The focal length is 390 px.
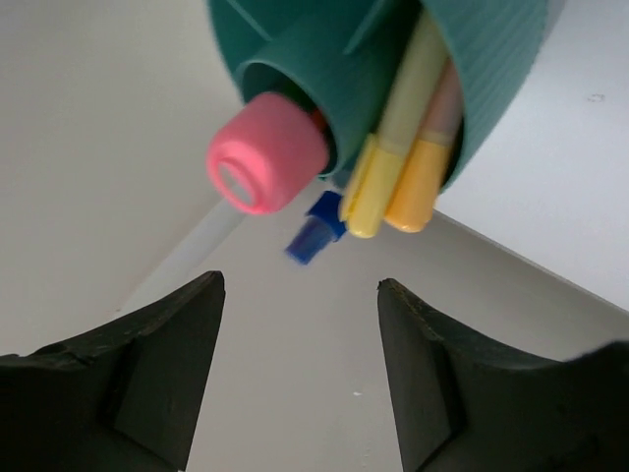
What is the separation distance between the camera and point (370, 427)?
0.322m

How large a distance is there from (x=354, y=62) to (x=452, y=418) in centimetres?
13.5

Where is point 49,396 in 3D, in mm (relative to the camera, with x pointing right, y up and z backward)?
(-37, -22, -54)

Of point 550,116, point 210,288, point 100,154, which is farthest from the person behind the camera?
point 100,154

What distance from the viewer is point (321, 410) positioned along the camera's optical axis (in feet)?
1.093

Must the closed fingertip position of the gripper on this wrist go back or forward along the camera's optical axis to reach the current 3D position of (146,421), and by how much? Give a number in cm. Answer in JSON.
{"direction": "back", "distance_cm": 6.5}

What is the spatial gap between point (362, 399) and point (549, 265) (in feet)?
0.627

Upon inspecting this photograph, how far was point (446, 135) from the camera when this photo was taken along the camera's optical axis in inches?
6.26

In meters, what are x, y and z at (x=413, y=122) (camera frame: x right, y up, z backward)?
(0.040, 0.048, -0.157)

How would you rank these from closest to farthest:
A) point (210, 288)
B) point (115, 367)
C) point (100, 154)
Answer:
point (115, 367) < point (210, 288) < point (100, 154)

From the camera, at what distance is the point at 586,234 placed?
0.858 ft

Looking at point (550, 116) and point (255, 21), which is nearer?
point (255, 21)

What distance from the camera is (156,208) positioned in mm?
380

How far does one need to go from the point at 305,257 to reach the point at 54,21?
27.3 cm

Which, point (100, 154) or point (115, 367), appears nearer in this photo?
point (115, 367)

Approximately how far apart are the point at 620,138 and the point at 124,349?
24.7cm

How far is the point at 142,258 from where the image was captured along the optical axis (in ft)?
1.294

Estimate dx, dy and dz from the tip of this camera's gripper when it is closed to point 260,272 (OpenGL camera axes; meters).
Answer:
(-0.050, -0.018, -0.255)

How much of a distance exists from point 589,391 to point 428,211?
138 millimetres

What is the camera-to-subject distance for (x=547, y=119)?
8.65 inches

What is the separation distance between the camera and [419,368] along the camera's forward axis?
0.091 meters

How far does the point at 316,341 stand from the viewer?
1.189 feet

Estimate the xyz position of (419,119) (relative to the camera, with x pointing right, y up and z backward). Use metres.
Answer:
(0.043, 0.049, -0.157)

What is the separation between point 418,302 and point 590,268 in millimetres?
244

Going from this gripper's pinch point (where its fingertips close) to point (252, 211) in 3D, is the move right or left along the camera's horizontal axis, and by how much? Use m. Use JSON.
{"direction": "left", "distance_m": 0.021}

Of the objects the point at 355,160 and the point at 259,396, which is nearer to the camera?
the point at 355,160

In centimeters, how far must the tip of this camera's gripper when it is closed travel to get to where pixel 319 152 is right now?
5.5
